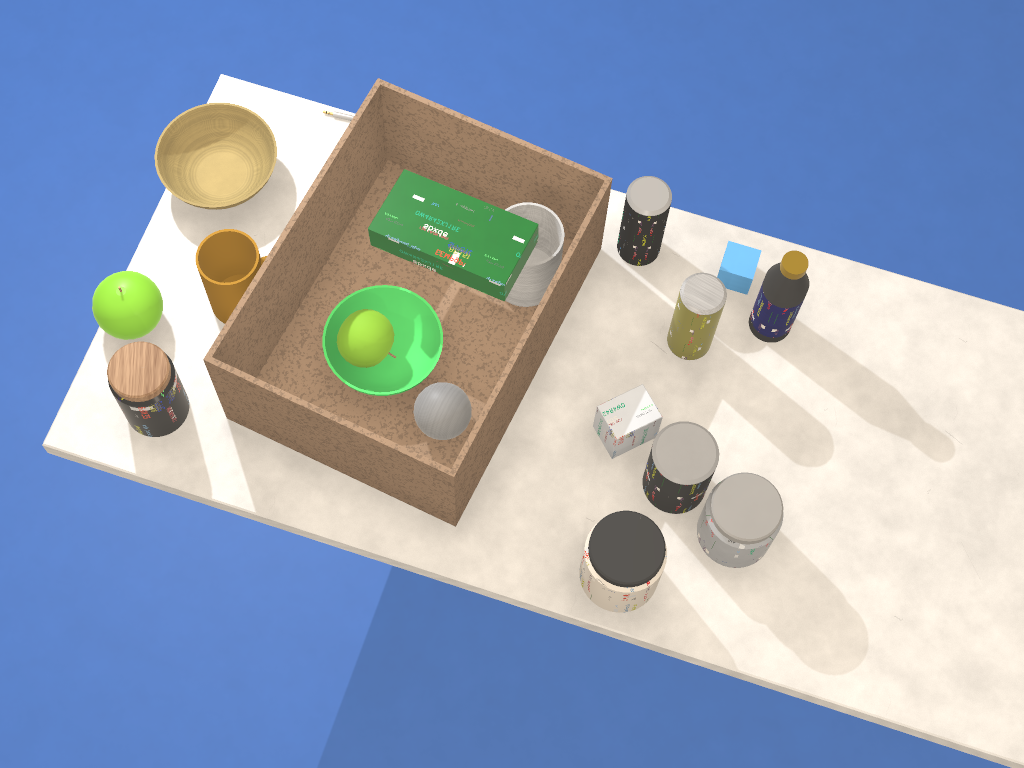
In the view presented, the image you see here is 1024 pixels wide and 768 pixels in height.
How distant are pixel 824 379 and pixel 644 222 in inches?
11.42

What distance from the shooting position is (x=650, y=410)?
5.699ft

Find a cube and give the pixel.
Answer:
(738, 267)

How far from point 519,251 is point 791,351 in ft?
1.206

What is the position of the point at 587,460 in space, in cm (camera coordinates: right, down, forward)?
(8.8, 8.9, 178.1)

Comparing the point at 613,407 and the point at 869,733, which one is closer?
the point at 613,407

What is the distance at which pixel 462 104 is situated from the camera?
287.9 cm

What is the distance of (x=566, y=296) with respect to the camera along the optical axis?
1788 mm

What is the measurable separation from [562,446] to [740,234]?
0.362m

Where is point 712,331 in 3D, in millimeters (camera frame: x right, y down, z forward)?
(232, -61, 1770)

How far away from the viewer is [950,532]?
5.763 ft

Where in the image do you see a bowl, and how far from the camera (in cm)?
(216, 155), 192.4 cm

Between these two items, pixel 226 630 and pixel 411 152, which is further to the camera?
pixel 226 630

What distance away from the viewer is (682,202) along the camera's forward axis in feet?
9.210

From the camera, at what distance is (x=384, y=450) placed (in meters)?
1.619

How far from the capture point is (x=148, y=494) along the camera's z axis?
8.412 ft

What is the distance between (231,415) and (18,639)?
3.009 feet

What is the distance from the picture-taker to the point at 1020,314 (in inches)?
73.54

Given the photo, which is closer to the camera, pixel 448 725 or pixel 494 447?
pixel 494 447
